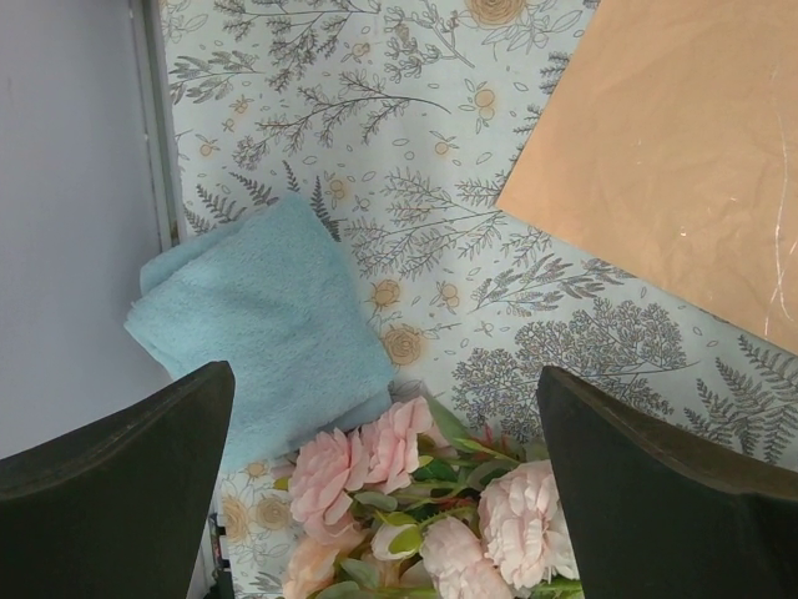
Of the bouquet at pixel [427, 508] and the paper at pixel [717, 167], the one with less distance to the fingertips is the bouquet.
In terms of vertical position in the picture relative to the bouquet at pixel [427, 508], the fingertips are further up.
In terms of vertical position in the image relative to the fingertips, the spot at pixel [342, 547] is further down.
